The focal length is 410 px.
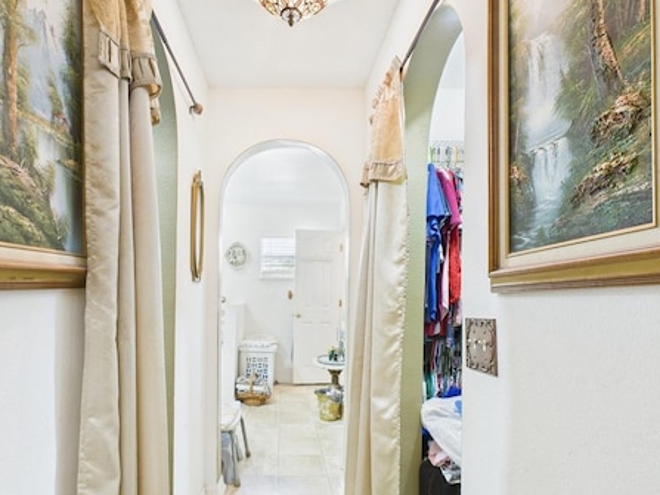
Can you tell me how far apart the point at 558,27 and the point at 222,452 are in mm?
2611

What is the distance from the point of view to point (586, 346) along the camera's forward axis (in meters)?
0.69

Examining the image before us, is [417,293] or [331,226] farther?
[331,226]

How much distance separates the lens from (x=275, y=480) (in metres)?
2.58

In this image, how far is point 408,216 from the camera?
1845 millimetres

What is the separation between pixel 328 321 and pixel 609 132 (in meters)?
4.92

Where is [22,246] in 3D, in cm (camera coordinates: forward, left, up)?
(64, 53, 0)

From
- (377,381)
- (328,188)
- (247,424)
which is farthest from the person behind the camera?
(328,188)

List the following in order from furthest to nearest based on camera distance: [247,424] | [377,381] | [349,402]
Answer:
[247,424], [349,402], [377,381]

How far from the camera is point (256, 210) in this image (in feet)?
19.0

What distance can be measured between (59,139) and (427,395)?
5.65ft

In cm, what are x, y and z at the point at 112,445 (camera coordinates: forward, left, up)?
(81, 48, -44)

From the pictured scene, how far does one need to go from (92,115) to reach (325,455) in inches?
117

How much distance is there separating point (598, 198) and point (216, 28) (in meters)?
1.90

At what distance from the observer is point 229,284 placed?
18.2 ft

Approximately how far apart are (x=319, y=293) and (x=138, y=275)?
452 centimetres

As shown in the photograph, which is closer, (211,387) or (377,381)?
(377,381)

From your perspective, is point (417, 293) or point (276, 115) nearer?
point (417, 293)

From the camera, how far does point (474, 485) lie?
1040mm

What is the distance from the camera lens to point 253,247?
5747mm

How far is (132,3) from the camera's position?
1022 mm

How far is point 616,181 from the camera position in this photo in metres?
0.65

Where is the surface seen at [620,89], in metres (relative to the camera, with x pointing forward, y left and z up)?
(0.65, -0.40, 0.22)
